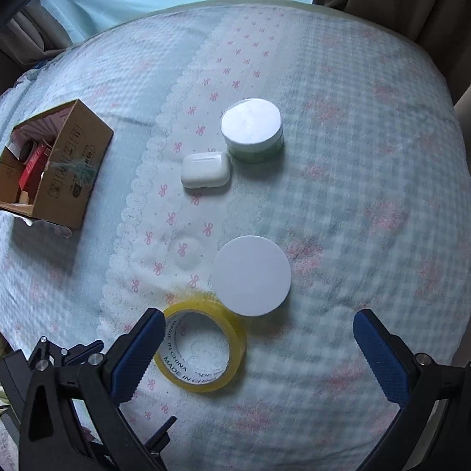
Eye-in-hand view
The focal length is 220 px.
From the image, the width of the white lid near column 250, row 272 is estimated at 7 centimetres.
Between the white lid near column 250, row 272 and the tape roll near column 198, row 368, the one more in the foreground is the white lid.
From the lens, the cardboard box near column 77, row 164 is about 22 centimetres away.
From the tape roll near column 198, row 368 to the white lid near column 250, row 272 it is 14 centimetres.
